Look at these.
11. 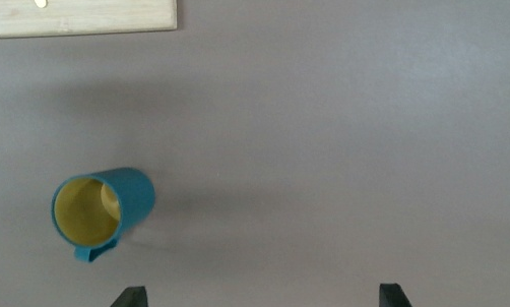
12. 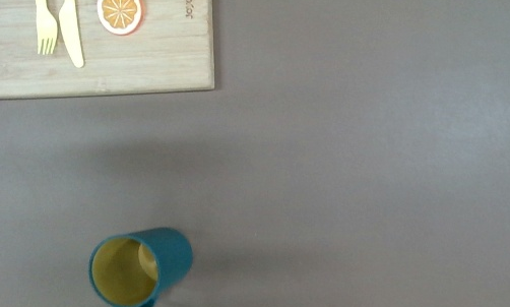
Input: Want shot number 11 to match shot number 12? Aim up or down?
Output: up
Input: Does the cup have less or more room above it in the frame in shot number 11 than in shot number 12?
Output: less
